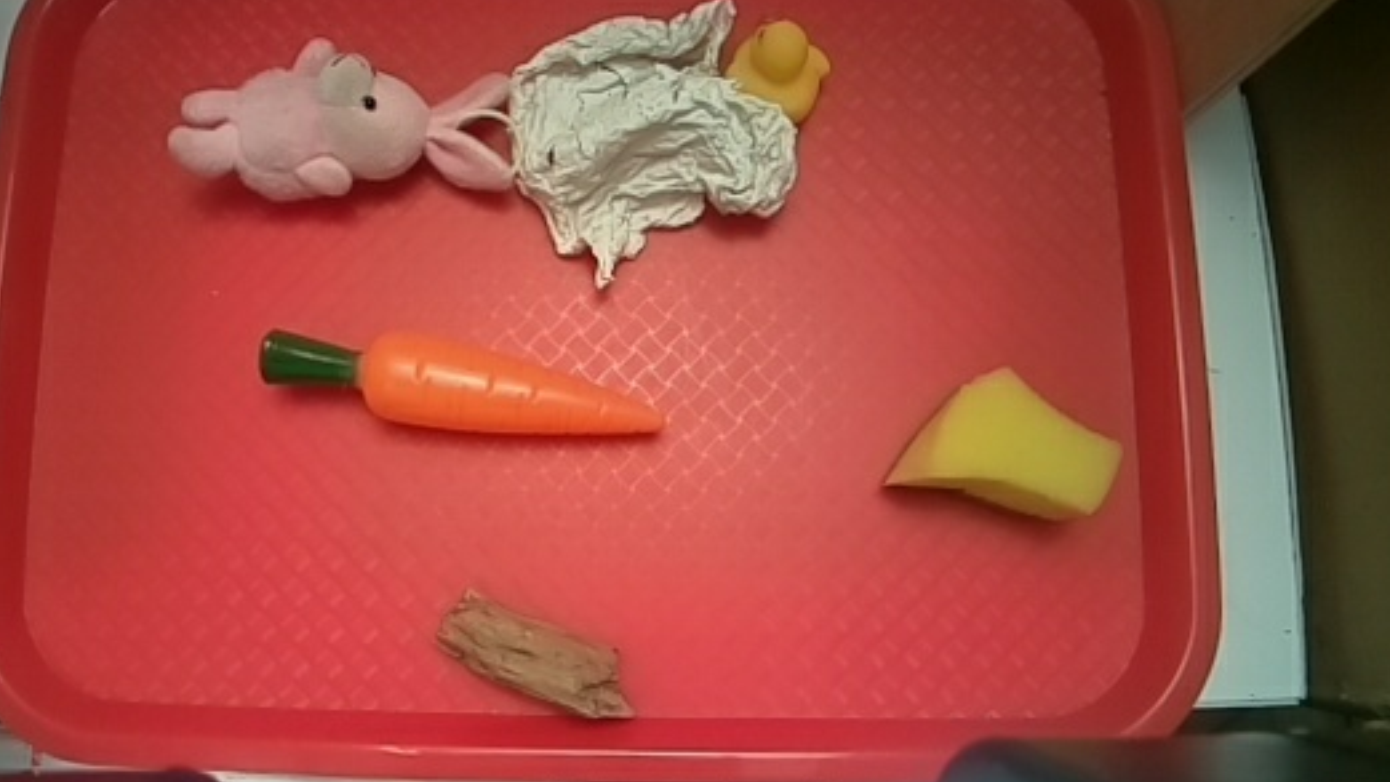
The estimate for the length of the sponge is 6.3 cm.
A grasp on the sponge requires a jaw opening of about 3.9 cm.
